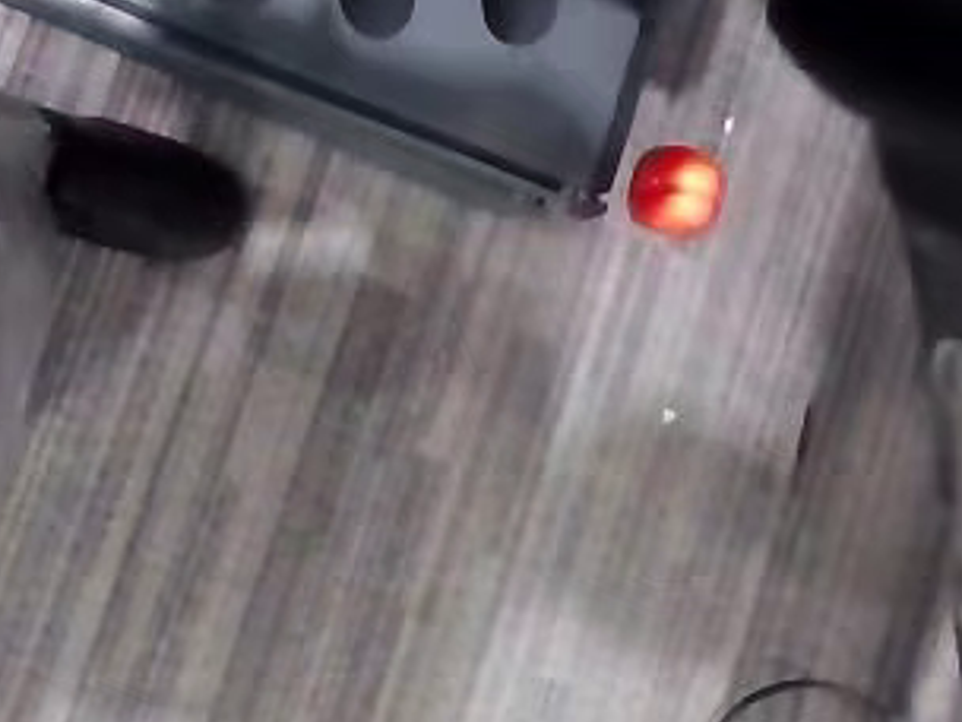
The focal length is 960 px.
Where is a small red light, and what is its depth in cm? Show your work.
Pixel: (675, 194)
Endpoints: (677, 144), (677, 239)
Size in the image = 239 - 144 = 95 px
Physical size ~ 6.1 cm
Depth = focal length * physical size / size in the image = 960 * 6.1 / 95 = 61.6 cm
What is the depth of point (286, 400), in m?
0.58
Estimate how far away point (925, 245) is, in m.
0.09
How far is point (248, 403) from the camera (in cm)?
57.3
